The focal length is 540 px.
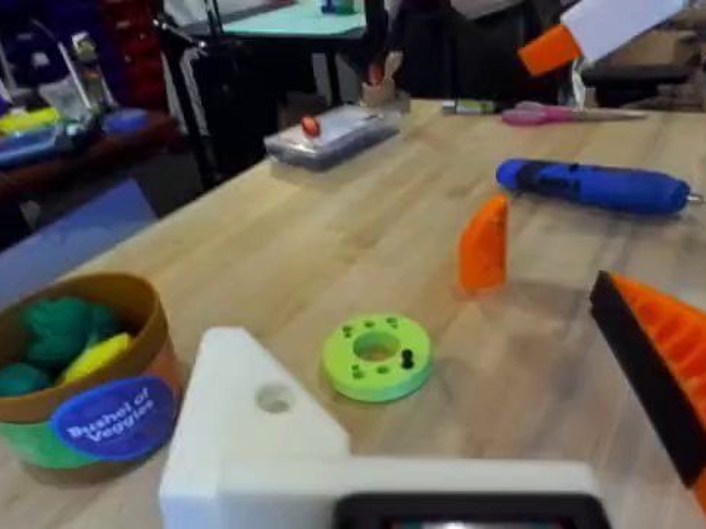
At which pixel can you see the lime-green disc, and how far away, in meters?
(378,357), 0.439 meters

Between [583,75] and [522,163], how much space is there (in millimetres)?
889

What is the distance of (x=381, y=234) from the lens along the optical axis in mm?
625

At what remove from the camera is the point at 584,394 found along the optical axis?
0.388m

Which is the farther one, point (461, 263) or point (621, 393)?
point (461, 263)

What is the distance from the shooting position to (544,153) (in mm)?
756

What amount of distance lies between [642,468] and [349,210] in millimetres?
442

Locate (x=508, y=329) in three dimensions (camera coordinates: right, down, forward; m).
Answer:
(0.132, 0.056, 0.456)

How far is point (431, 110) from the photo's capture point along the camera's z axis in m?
0.979

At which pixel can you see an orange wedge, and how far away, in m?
(484,241), 0.482 m

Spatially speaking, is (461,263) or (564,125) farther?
(564,125)

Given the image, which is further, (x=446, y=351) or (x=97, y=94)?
(x=97, y=94)

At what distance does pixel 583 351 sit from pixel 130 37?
13.165 ft

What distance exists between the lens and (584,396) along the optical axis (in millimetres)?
386

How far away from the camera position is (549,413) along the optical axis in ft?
1.239

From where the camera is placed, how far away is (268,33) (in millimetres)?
2120

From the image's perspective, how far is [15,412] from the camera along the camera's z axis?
1.047 feet

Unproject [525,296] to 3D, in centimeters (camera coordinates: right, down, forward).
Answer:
(15.8, 2.9, 49.2)

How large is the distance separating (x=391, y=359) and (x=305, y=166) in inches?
18.99

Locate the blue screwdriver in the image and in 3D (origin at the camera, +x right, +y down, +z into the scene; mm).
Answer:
(590, 185), at (259, -86, 590)
